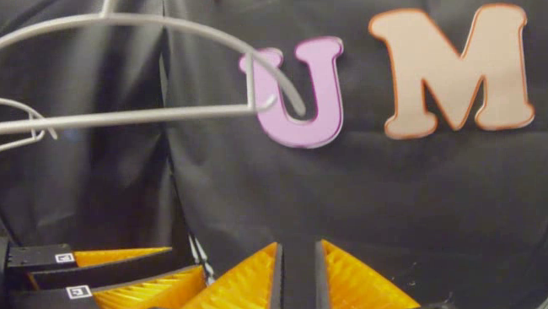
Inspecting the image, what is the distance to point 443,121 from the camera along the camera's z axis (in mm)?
487

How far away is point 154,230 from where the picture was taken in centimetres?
81.4

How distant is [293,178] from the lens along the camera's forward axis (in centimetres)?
71.1

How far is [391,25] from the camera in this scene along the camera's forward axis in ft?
1.462

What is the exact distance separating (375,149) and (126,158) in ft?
2.283

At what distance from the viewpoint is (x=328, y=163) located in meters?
0.651

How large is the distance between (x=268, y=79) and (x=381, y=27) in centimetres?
32.6

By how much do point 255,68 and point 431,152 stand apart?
0.501 meters

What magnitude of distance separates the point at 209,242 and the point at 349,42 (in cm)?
87.7

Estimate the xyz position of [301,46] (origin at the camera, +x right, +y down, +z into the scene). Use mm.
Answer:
(62, -292, 589)

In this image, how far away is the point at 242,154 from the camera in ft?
2.551

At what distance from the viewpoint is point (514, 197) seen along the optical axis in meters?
0.427

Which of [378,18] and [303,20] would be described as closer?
[378,18]

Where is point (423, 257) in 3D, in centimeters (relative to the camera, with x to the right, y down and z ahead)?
(38.2, 31.5, 57.8)

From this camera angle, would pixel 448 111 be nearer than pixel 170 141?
Yes

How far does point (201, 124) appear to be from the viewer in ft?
2.720

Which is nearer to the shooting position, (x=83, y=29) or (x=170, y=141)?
(x=83, y=29)

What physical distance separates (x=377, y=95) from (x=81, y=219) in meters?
0.833

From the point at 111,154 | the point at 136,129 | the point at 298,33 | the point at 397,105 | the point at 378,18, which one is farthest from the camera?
the point at 136,129

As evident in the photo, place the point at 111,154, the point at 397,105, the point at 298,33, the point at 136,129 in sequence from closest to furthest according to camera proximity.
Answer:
the point at 397,105 < the point at 298,33 < the point at 111,154 < the point at 136,129

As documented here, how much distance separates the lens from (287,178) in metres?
0.721

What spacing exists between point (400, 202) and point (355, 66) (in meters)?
0.376

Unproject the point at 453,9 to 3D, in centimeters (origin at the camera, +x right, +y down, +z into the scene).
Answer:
(36.3, -33.1, 38.0)
